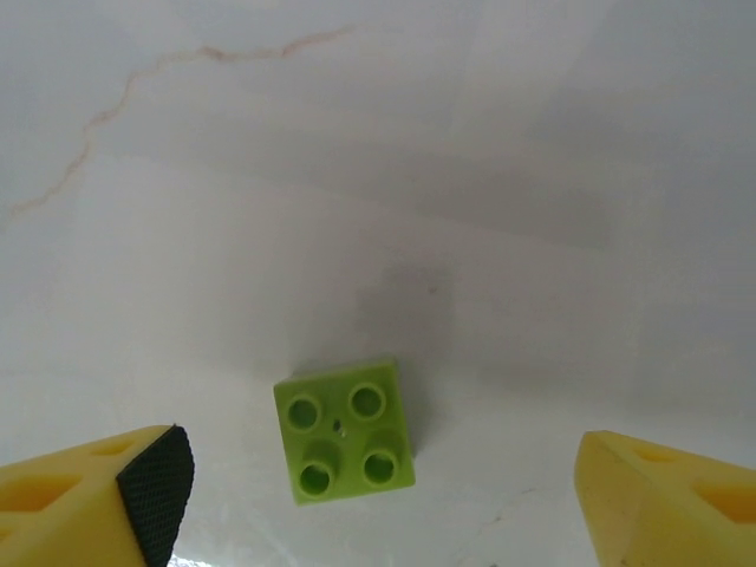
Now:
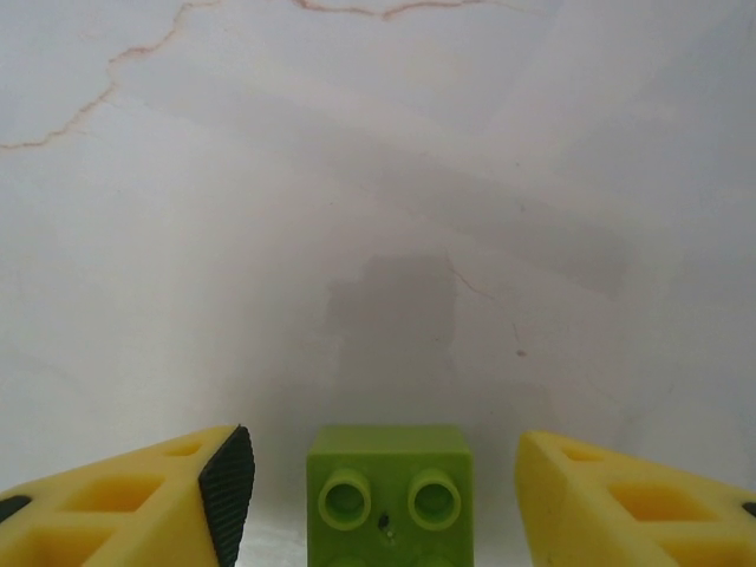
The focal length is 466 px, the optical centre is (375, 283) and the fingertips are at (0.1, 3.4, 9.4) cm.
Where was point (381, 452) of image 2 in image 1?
[325, 375]
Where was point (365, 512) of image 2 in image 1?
[318, 418]
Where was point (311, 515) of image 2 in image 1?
[281, 428]
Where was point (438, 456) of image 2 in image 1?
[366, 371]
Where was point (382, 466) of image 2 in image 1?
[328, 385]
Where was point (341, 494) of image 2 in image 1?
[301, 409]
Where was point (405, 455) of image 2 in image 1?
[344, 375]
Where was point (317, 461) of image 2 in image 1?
[279, 388]
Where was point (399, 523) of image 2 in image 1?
[348, 425]
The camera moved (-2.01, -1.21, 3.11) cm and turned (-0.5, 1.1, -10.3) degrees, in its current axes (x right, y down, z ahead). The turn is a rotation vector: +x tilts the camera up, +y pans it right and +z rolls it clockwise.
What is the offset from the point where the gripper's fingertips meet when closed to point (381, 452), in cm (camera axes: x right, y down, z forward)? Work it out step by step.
In image 1: (325, 375)
Lens distortion: small
Without the rotation = (325, 375) rotated by (0.5, -1.1, 10.3) degrees = (301, 360)
Disparity in y = 360 - 452 = -92 px
Pixels from centre = 360 - 283 = 77 px
Depth = (focal length * move down - pixels from centre * move ahead) / disparity = (466 * (-1.21) - 77 * 3.11) / (-92) = (-563.86 - 239.47) / (-92) = -803.33 / (-92) = 8.7 cm
Right of the camera = (x - centre x) * depth / focal length = (381 - 375) * 8.7 / 466 = 0.1 cm
Down from the camera = (y - centre y) * depth / focal length = (452 - 283) * 8.7 / 466 = 3.2 cm
From the fingertips = (right, down, depth) - fingertips = (0.1, 3.2, 8.7) - (0.1, 3.4, 9.4) = (0.0, -0.2, -0.7) cm
If I closed now, would that point be between the fingertips? yes
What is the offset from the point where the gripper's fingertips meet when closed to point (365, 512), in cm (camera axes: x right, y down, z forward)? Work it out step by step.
In image 1: (318, 418)
Lens distortion: small
Without the rotation = (318, 418) rotated by (0.5, -1.1, 10.3) degrees = (286, 401)
Disparity in y = 401 - 512 = -111 px
Pixels from centre = 401 - 283 = 118 px
Depth = (focal length * move down - pixels from centre * move ahead) / disparity = (466 * (-1.21) - 118 * 3.11) / (-111) = (-563.86 - 366.98) / (-111) = -930.84 / (-111) = 8.4 cm
Right of the camera = (x - centre x) * depth / focal length = (365 - 375) * 8.4 / 466 = -0.2 cm
Down from the camera = (y - centre y) * depth / focal length = (512 - 283) * 8.4 / 466 = 4.1 cm
From the fingertips = (right, down, depth) - fingertips = (-0.2, 4.1, 8.4) - (0.1, 3.4, 9.4) = (-0.3, 0.7, -1.0) cm
If I closed now, would that point be between the fingertips? yes
